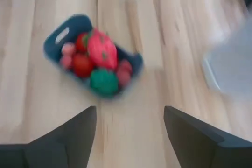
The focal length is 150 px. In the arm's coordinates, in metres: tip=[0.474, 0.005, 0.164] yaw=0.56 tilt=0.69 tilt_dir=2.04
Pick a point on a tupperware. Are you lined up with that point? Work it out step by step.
Tupperware: pixel (70, 30)
Where the gripper would land, going straight down: (117, 126)
Error right in the image ≈ -0.087 m
Error up in the image ≈ 0.162 m
Image right, in the arm's axes = (cos(yaw), sin(yaw)) = (cos(0.56), sin(0.56)) = (0.847, 0.531)
Image up, in the arm's axes = (-sin(yaw), cos(yaw)) = (-0.531, 0.847)
Move = error right · image right + error up · image up = -0.087 · (0.847, 0.531) + 0.162 · (-0.531, 0.847) = (-0.160, 0.091) m
Goal = tip + move = (0.474, 0.005) + (-0.160, 0.091) = (0.314, 0.096) m
Length of the move = √((-0.160)² + 0.091²) = 0.184 m
Lined up (within 0.02 m)? 0.184 ≥ 0.02, so no
